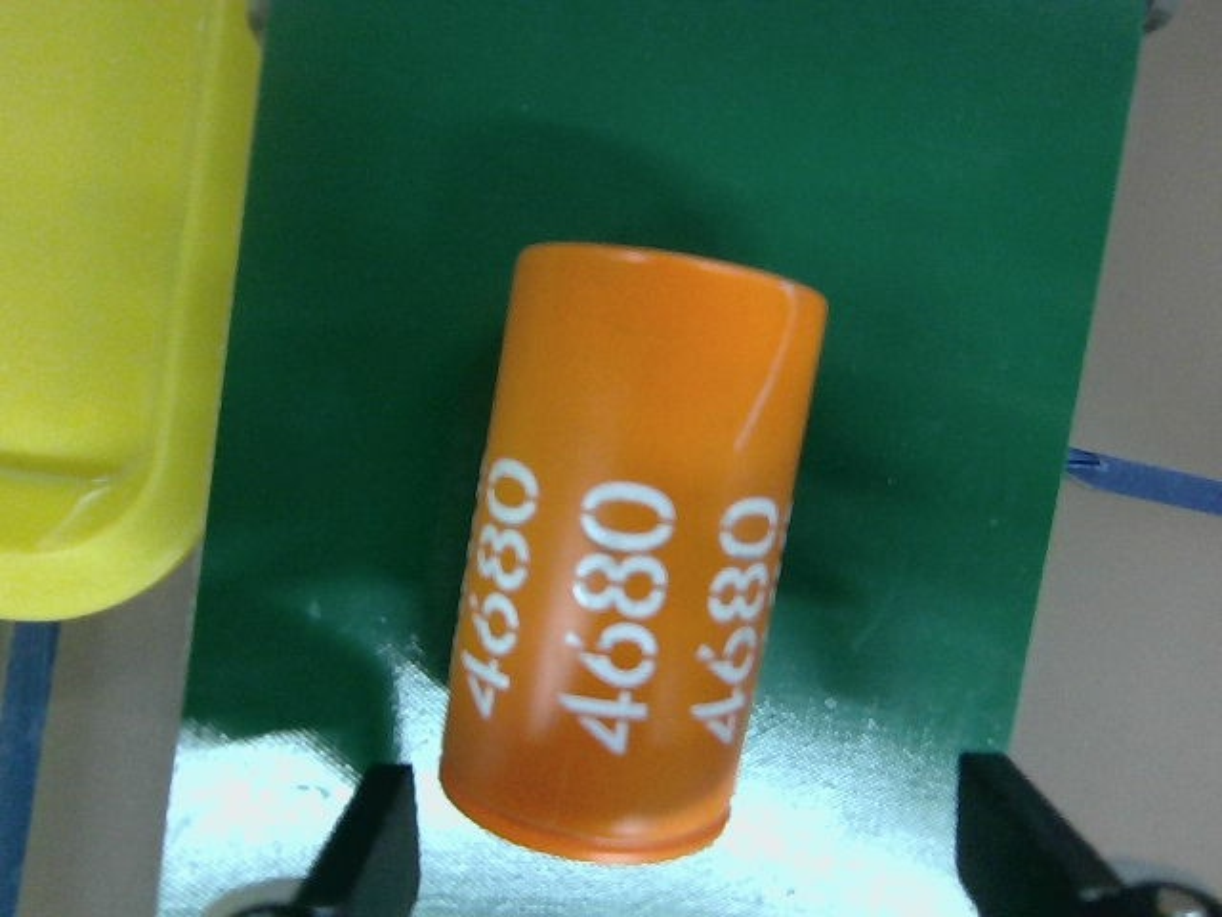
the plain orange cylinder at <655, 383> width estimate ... 45 millimeters
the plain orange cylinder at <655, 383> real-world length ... 81 millimeters
